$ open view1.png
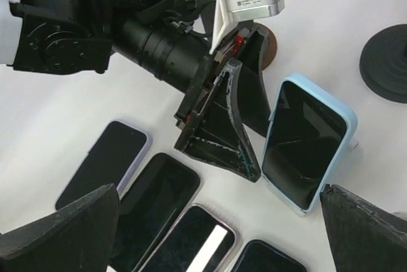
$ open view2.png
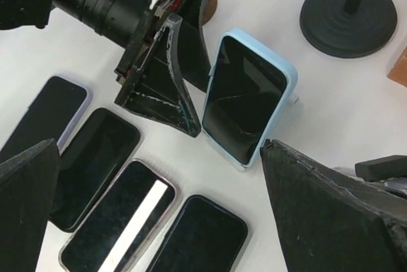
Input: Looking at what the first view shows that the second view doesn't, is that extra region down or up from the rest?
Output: up
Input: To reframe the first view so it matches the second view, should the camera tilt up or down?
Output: down
